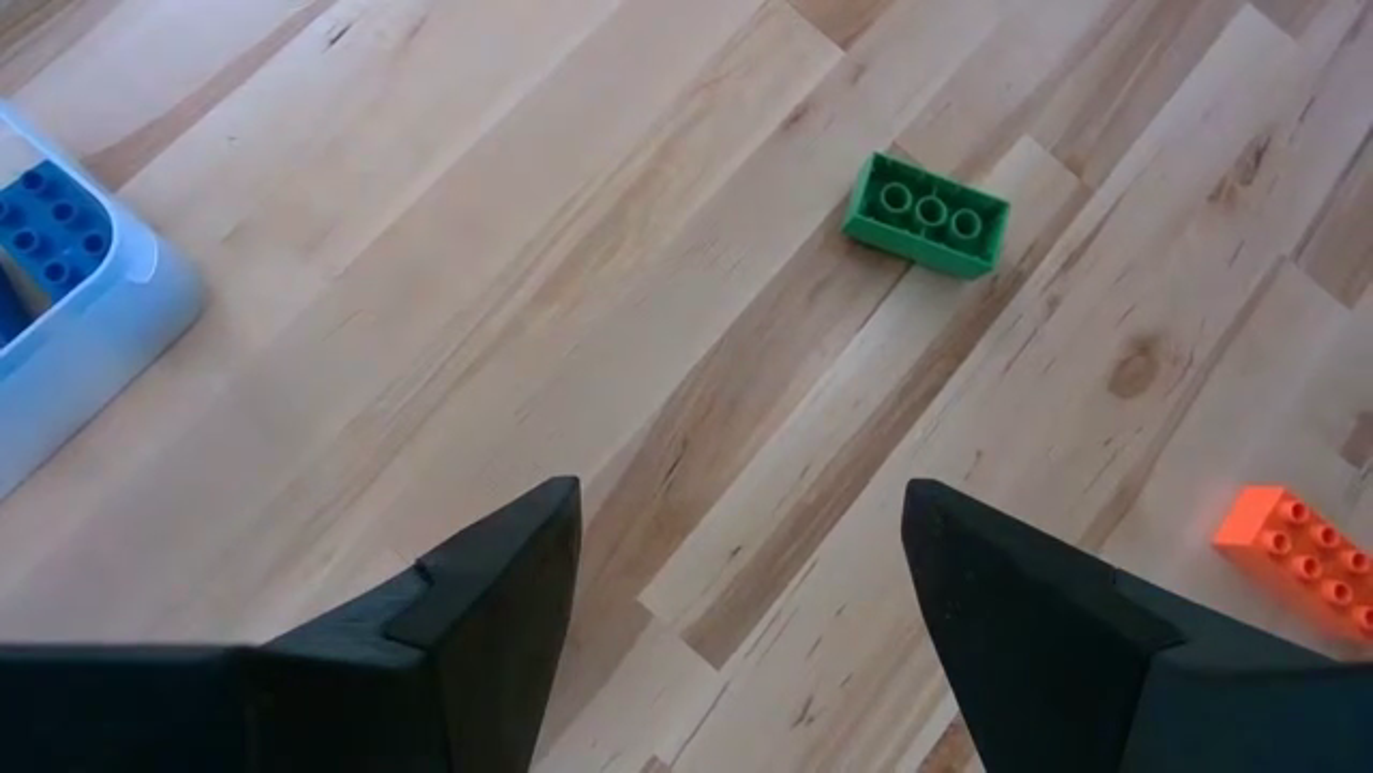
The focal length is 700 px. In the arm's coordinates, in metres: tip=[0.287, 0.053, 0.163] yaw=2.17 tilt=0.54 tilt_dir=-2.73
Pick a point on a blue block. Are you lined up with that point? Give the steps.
Blue block: pixel (54, 222)
Where the gripper would land: (670, 517)
Offset right in the image ≈ -0.229 m
Offset up in the image ≈ 0.107 m
Image right, in the arm's axes = (cos(yaw), sin(yaw)) = (cos(2.17), sin(2.17)) = (-0.564, 0.826)
Image up, in the arm's axes = (-sin(yaw), cos(yaw)) = (-0.826, -0.564)
Move = offset right · image right + offset up · image up = -0.229 · (-0.564, 0.826) + 0.107 · (-0.826, -0.564) = (0.041, -0.250) m
Target = tip + move = (0.287, 0.053) + (0.041, -0.250) = (0.328, -0.197) m
Length of the move = √(0.041² + (-0.250)²) = 0.253 m
Lined up (within 0.02 m)? 0.253 ≥ 0.02, so no
